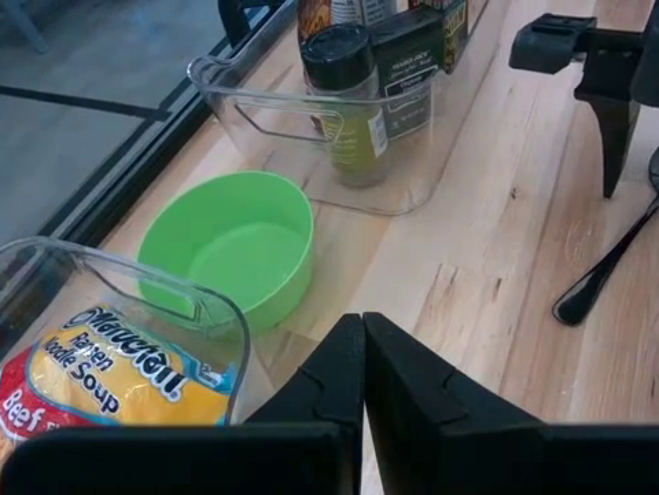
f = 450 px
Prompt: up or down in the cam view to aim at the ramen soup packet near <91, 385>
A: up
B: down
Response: B

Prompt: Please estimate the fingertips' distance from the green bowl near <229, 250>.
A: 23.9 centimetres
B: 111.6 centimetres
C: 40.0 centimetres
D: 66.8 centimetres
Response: A

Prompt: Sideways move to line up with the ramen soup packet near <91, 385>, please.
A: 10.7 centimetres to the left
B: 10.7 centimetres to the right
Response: A

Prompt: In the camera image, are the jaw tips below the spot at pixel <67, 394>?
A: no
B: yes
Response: A

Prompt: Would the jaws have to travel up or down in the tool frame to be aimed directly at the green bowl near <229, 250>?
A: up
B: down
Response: B

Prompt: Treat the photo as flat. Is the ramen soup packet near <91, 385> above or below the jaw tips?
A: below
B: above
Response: A

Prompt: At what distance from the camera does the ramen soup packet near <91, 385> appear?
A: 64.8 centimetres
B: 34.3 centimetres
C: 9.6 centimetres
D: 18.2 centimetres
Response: D

